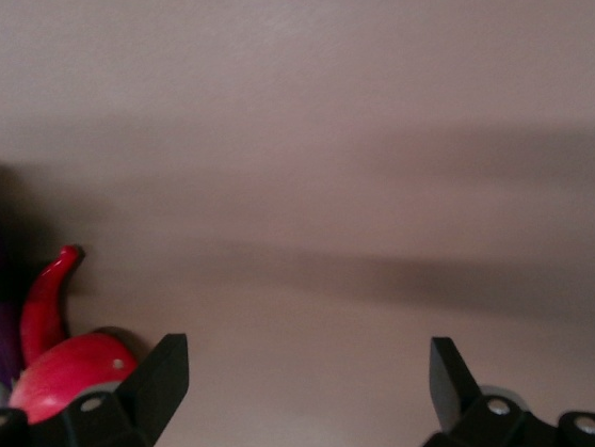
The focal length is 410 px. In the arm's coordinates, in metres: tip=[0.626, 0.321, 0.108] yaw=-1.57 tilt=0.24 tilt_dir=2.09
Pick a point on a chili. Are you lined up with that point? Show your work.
Chili: pixel (44, 302)
Spot straight below the gripper: (356, 249)
Offset right in the image ≈ -0.244 m
Offset up in the image ≈ -0.057 m
Image right, in the arm's axes = (cos(yaw), sin(yaw)) = (cos(-1.57), sin(-1.57)) = (0.001, -1.000)
Image up, in the arm's axes = (-sin(yaw), cos(yaw)) = (1.000, 0.001)
Move = offset right * image right + offset up * image up = -0.244 * (0.001, -1.000) + (-0.057) * (1.000, 0.001) = (-0.057, 0.244) m
Target = tip + move = (0.626, 0.321) + (-0.057, 0.244) = (0.569, 0.565) m
Length of the move = sqrt((-0.057)^2 + 0.244^2) = 0.251 m
Lined up (within 0.02 m)? 0.251 >= 0.02, so no
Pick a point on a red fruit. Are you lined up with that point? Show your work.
Red fruit: pixel (65, 376)
Spot straight below the gripper: (356, 249)
Offset right in the image ≈ -0.191 m
Offset up in the image ≈ -0.086 m
Image right, in the arm's axes = (cos(yaw), sin(yaw)) = (cos(-1.57), sin(-1.57)) = (0.001, -1.000)
Image up, in the arm's axes = (-sin(yaw), cos(yaw)) = (1.000, 0.001)
Move = offset right * image right + offset up * image up = -0.191 * (0.001, -1.000) + (-0.086) * (1.000, 0.001) = (-0.086, 0.191) m
Target = tip + move = (0.626, 0.321) + (-0.086, 0.191) = (0.540, 0.512) m
Length of the move = sqrt((-0.086)^2 + 0.191^2) = 0.209 m
Lined up (within 0.02 m)? 0.209 >= 0.02, so no
